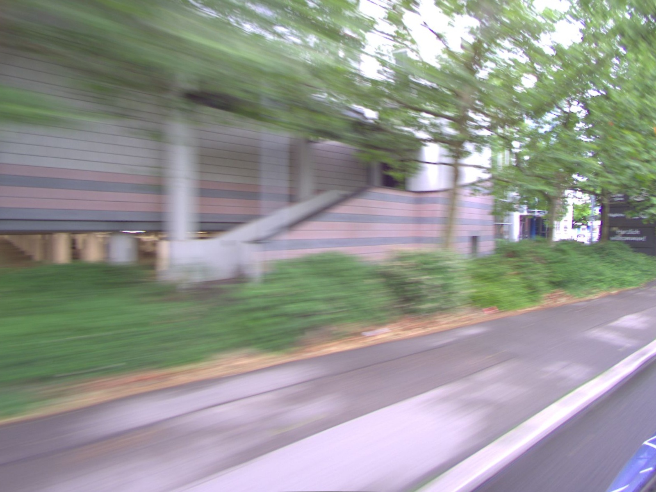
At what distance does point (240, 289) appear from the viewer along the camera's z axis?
446 centimetres

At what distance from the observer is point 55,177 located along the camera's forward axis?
10.3 m

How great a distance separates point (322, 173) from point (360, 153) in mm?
8000

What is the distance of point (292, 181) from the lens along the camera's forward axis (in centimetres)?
1501

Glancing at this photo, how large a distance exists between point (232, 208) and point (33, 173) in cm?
539

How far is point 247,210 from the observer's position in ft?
45.5

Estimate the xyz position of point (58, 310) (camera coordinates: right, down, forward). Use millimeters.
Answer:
(-2491, 578, 3774)

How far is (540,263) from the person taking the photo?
9354 millimetres

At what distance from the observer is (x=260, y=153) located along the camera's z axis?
46.3 ft

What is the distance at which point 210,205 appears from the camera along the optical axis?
1299 cm

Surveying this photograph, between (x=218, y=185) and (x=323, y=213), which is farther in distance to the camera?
(x=218, y=185)

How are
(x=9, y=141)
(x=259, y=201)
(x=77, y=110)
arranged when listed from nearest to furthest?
1. (x=77, y=110)
2. (x=9, y=141)
3. (x=259, y=201)

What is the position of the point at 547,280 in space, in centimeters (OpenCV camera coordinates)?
(492, 74, 911)

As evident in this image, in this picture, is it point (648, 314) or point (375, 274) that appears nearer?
point (375, 274)

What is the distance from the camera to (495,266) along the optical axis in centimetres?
902

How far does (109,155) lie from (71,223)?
6.57 ft

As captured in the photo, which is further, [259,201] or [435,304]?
[259,201]

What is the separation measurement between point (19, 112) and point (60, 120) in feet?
0.79

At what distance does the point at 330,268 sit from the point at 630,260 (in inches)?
503

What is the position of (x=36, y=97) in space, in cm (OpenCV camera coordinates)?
(-212, -104, 296)

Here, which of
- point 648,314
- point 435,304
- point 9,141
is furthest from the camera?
point 9,141

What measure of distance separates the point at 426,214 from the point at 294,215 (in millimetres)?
5469

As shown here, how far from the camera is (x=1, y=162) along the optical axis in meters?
9.63
